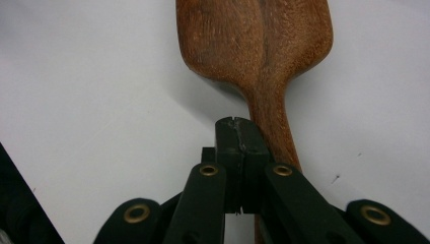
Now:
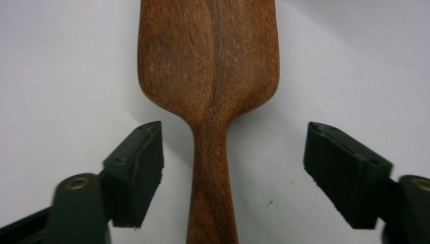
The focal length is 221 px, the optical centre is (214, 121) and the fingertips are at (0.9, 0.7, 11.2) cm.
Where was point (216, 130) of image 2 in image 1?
[273, 91]
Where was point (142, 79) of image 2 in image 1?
[186, 51]
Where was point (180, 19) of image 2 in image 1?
out of view
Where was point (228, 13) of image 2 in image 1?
out of view
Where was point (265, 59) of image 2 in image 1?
[316, 13]
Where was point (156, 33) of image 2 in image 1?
[196, 3]
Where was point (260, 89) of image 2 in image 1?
[315, 45]
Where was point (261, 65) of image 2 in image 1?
[313, 19]
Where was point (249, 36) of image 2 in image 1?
out of view
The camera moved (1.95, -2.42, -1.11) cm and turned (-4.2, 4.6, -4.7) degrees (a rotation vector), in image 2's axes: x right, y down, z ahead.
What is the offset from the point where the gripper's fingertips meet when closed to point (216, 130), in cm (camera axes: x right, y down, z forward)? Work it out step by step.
Same point in image 1: (273, 91)
Lens distortion: small
Corrected for the turn = (273, 91) rotated by (4.2, -4.6, 4.7) degrees = (258, 79)
Disparity in y = 79 - 130 = -51 px
Pixels from centre = 79 - 121 = -42 px
Depth = (focal length * move down - pixels from centre * move ahead) / disparity = (221 * (-2.42) - (-42) * (-1.11)) / (-51) = (-534.82 - 46.62) / (-51) = -581.44 / (-51) = 11.4 cm
Right of the camera = (x - centre x) * depth / focal length = (216 - 214) * 11.4 / 221 = 0.1 cm
Down from the camera = (y - centre y) * depth / focal length = (130 - 121) * 11.4 / 221 = 0.5 cm
Offset = (right, down, depth) - fingertips = (0.1, 0.5, 11.4) - (0.9, 0.7, 11.2) = (-0.8, -0.2, 0.2) cm
Would the fingertips close on that exact spot? yes
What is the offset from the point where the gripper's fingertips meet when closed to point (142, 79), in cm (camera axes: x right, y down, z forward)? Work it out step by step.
Same point in image 1: (186, 51)
Lens distortion: small
Corrected for the turn = (186, 51) rotated by (4.2, -4.6, 4.7) degrees = (174, 29)
Disparity in y = 29 - 79 = -50 px
Pixels from centre = 29 - 121 = -92 px
Depth = (focal length * move down - pixels from centre * move ahead) / disparity = (221 * (-2.42) - (-92) * (-1.11)) / (-50) = (-534.82 - 102.12) / (-50) = -636.94 / (-50) = 12.7 cm
Right of the camera = (x - centre x) * depth / focal length = (142 - 214) * 12.7 / 221 = -4.1 cm
Down from the camera = (y - centre y) * depth / focal length = (79 - 121) * 12.7 / 221 = -2.4 cm
Offset = (right, down, depth) - fingertips = (-4.1, -2.4, 12.7) - (0.9, 0.7, 11.2) = (-5.0, -3.1, 1.5) cm
Would the fingertips close on that exact spot? no
